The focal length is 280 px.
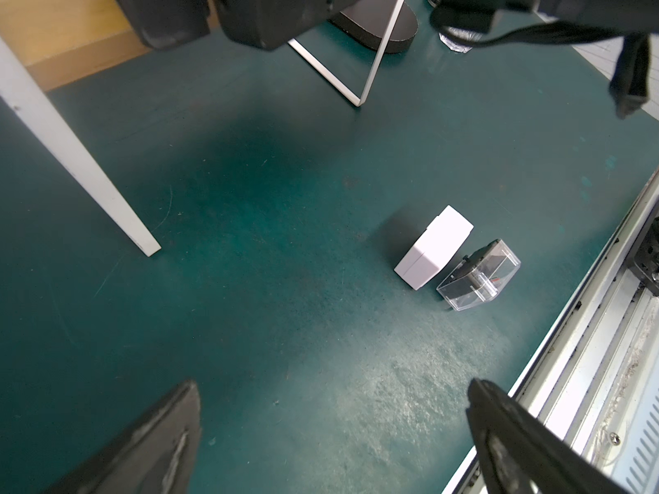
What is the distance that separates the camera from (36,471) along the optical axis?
18.5 cm

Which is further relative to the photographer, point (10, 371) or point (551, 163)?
point (551, 163)

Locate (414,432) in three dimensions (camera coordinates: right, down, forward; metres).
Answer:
(0.073, 0.148, 0.238)

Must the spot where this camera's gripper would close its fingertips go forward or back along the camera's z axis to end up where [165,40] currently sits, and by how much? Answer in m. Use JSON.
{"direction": "back", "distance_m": 0.019}

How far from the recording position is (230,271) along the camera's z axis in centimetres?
25.2

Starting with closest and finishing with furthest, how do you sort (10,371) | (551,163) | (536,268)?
(10,371)
(536,268)
(551,163)

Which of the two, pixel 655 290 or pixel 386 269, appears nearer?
pixel 386 269

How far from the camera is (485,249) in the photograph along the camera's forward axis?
10.19 inches

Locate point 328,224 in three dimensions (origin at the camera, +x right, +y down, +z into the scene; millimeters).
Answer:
(-1, -23, 288)

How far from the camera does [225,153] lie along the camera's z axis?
0.954 ft

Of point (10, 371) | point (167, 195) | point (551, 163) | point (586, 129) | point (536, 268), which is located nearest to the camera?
point (10, 371)

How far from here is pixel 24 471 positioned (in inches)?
7.23

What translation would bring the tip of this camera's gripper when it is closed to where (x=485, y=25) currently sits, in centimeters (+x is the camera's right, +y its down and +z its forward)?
(5.7, -12.8, 0.5)

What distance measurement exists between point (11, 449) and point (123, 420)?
0.061m

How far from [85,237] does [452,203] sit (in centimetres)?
37.0

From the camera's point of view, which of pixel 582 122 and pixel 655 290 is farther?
pixel 582 122

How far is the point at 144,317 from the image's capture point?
0.226 meters

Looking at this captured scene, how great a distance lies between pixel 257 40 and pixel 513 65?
57.4cm

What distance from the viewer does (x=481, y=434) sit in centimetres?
8.9

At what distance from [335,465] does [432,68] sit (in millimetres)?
485

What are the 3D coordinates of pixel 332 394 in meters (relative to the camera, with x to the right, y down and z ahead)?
(0.003, 0.116, 0.235)

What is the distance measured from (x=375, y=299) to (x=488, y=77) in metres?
0.411

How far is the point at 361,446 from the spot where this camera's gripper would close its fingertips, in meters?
0.168

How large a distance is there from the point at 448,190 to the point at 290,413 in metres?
0.285

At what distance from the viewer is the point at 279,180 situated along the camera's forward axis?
0.293 meters

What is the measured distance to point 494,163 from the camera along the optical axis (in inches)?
14.65

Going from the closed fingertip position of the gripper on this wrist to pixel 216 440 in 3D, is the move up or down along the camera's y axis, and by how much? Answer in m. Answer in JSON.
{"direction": "down", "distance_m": 0.085}
